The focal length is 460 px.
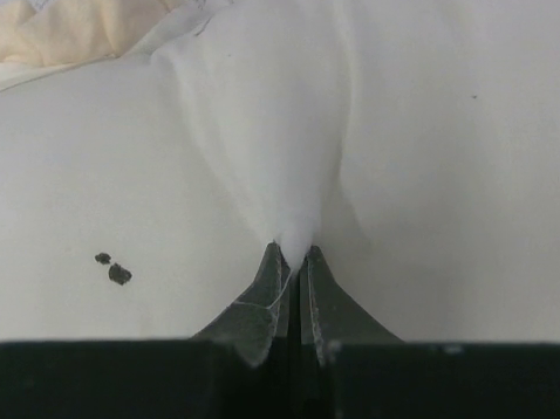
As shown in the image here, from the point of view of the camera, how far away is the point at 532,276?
8.03 inches

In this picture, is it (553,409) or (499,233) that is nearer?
(553,409)

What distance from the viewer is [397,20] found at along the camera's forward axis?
0.724 feet

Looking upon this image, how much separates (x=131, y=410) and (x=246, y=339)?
4.5 centimetres

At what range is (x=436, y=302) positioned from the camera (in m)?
0.203

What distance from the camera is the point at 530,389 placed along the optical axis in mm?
32

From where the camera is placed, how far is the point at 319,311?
0.299 feet

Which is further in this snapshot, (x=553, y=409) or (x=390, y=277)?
(x=390, y=277)

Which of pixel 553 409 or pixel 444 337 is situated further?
pixel 444 337

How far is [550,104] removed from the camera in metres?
0.215

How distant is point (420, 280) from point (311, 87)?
10.0 cm

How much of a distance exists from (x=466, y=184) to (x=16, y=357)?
20.5cm

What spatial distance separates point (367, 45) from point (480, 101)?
62 millimetres

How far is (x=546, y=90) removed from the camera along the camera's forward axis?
8.50 inches

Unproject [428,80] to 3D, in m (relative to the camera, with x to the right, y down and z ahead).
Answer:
(0.072, -0.062, 0.215)

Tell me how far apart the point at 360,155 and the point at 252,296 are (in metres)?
0.122

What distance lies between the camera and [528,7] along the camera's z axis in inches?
8.79

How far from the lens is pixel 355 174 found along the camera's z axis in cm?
20.5

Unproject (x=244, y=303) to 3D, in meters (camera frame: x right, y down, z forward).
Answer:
(-0.007, 0.020, 0.097)

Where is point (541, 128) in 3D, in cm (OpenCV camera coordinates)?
(12.7, -3.9, 21.3)

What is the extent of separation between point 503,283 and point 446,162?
61 millimetres
